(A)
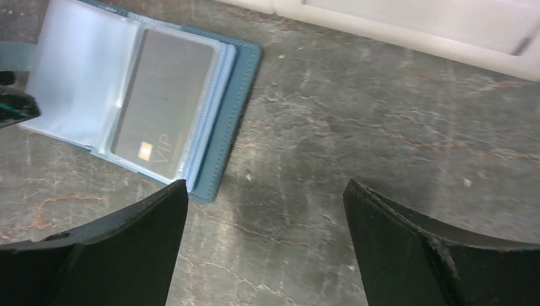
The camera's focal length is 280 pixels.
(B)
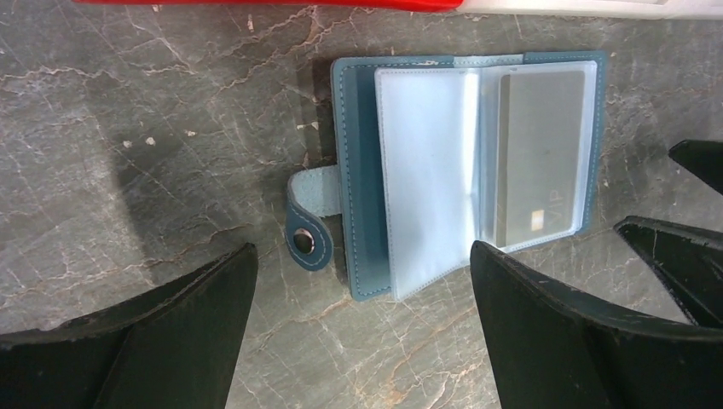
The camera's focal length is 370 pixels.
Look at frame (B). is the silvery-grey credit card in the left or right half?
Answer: Right
